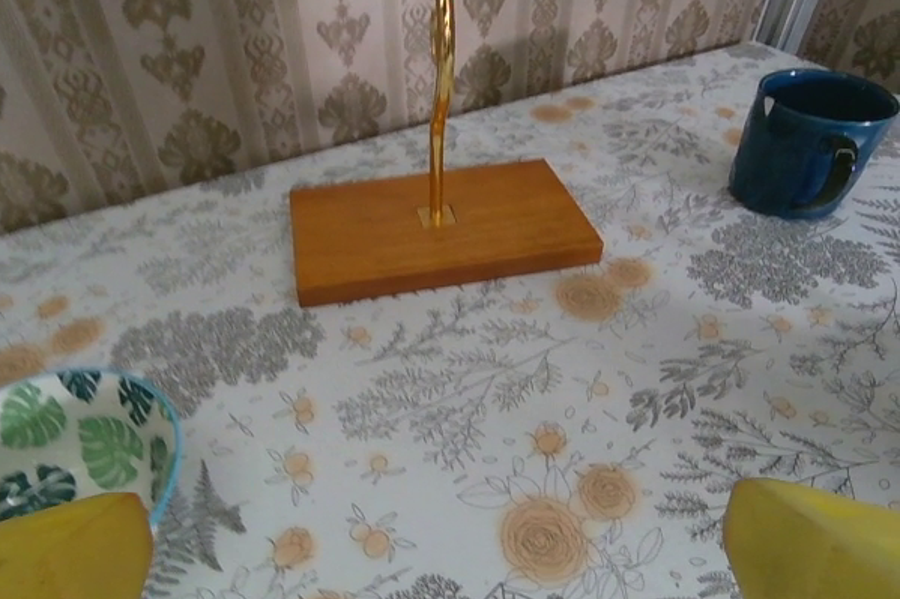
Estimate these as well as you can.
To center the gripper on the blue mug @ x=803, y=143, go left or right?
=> right
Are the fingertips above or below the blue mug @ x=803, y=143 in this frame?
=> below
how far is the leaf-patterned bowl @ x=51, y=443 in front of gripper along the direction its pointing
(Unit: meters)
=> about 0.157 m
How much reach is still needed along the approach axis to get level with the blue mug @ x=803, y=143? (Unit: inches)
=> about 13.4 in
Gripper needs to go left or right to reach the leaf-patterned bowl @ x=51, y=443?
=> left
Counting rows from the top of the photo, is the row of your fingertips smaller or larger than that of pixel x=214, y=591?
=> smaller
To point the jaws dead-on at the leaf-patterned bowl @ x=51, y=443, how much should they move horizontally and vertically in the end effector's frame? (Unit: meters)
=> left by 0.186 m and down by 0.116 m
